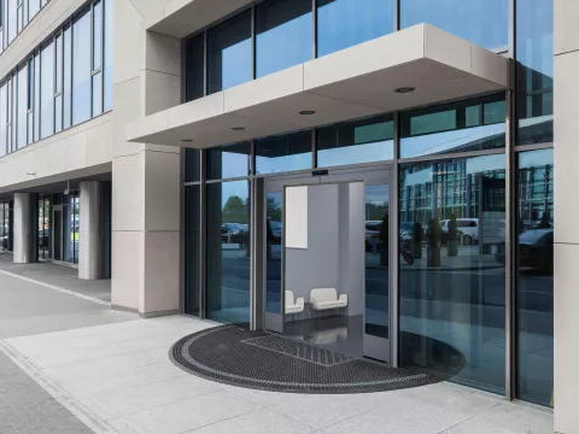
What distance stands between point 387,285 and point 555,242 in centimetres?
258

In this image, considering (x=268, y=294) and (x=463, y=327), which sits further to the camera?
(x=268, y=294)

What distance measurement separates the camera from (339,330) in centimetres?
927

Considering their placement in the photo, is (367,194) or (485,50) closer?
(485,50)

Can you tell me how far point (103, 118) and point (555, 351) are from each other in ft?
36.3

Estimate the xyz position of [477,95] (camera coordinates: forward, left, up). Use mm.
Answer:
(6071, -2113, 1369)

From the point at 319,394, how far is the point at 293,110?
3.47m

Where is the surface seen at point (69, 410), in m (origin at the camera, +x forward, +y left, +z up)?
(5.36, 2.29, -2.02)

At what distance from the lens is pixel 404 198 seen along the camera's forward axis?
6.80 meters

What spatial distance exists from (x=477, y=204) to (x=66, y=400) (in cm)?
502

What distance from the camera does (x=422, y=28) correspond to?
4.73m

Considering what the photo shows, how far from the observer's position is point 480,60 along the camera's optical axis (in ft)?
17.5

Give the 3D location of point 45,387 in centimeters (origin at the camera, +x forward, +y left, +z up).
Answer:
(605, 288, -201)

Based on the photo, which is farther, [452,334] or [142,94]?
[142,94]

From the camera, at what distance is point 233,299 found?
31.4 feet

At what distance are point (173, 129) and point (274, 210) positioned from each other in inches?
86.7

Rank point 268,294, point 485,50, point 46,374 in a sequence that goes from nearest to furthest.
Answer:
point 485,50 < point 46,374 < point 268,294

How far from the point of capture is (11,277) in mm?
16944

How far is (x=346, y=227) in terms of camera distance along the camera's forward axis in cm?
1225

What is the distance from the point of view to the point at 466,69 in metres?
5.15

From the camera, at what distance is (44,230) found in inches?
951

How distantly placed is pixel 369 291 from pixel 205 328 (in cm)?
340

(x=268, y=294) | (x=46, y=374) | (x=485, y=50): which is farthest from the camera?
(x=268, y=294)
